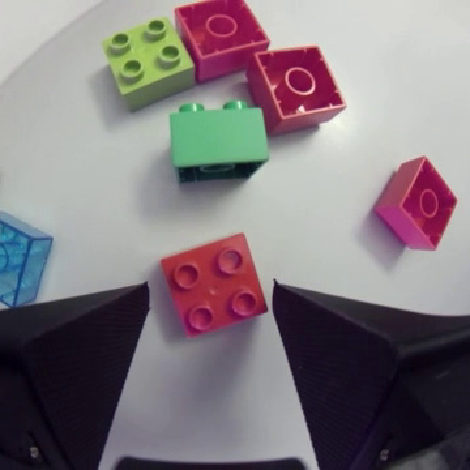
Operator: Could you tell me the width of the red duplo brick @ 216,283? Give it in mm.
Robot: 32 mm
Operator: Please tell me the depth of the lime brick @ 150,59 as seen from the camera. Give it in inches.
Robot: 4.2 in
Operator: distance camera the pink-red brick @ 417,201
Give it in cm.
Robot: 11.2 cm
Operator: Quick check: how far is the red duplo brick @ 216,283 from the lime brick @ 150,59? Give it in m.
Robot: 0.091 m
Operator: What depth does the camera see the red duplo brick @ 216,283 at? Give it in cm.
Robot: 10.3 cm
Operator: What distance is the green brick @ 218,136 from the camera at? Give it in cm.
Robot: 9.4 cm
